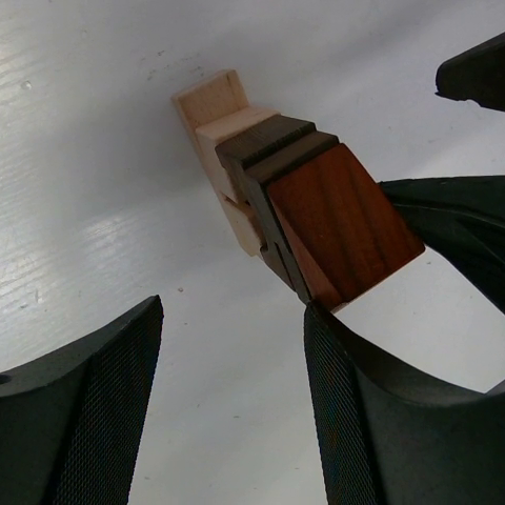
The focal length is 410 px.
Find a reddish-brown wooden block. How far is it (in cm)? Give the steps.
Location: (347, 236)
Opposite edges: (299, 166), (375, 283)
Apparent span = √((375 - 299)² + (283 - 166)²) = 140 px
True span ≈ 4.1 cm
Depth = focal length · true span / apparent span = 410 · 4.1 / 140 = 12.0 cm
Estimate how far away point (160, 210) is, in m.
0.207
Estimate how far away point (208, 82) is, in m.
0.178
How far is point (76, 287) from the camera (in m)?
0.206
